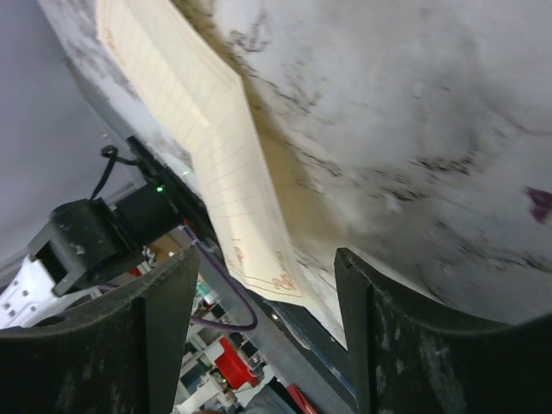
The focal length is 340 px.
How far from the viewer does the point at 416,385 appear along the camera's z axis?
62mm

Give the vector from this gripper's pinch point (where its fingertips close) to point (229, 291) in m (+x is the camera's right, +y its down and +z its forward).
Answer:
(-0.073, 0.112, 0.396)

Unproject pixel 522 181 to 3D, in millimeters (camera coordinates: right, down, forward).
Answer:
(56, -6, 77)

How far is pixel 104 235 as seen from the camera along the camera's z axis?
344mm

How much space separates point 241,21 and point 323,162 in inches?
2.38

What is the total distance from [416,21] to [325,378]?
369 mm

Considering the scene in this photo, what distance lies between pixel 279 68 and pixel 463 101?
0.07 metres

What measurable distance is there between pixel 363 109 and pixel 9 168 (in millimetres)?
639

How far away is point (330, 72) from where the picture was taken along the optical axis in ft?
0.34

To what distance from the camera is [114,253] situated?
1.114 feet

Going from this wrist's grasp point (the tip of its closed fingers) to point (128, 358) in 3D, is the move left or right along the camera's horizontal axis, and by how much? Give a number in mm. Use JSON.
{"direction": "left", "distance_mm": 29}

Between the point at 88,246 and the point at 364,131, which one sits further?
the point at 88,246

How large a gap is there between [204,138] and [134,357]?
0.15 m

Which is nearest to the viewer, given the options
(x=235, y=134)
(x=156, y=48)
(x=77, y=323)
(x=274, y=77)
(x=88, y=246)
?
(x=77, y=323)

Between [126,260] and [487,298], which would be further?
[126,260]

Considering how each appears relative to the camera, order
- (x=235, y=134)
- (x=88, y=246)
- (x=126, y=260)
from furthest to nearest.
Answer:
(x=126, y=260), (x=88, y=246), (x=235, y=134)

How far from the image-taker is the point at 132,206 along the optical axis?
0.38 metres

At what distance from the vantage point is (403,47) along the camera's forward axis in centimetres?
8.1

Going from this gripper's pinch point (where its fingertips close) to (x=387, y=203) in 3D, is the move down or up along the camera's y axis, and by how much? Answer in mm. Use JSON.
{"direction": "up", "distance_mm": 21}

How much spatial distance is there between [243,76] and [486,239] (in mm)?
110

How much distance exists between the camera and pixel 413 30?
0.08m

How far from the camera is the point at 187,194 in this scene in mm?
371

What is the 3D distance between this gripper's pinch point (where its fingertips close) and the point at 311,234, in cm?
4.2

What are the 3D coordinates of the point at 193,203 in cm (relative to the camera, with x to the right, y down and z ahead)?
(-9.2, -0.7, 36.7)

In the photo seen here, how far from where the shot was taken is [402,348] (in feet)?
0.21

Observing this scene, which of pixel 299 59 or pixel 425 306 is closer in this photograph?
pixel 425 306

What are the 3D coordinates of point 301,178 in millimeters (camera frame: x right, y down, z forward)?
(11, -14, 157)
